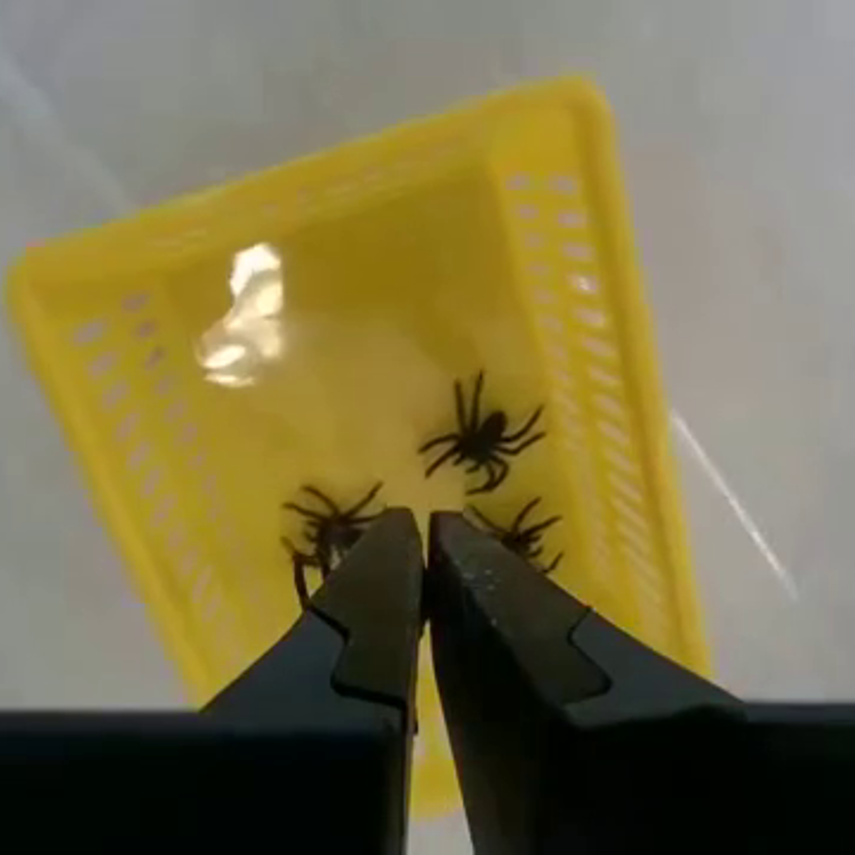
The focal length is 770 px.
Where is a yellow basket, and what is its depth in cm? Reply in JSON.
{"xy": [428, 241], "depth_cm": 19.0}
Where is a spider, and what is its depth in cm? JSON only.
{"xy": [480, 442], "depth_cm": 20.9}
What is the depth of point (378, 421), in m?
0.207
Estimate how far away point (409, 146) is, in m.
0.135
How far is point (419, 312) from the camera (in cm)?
19.7
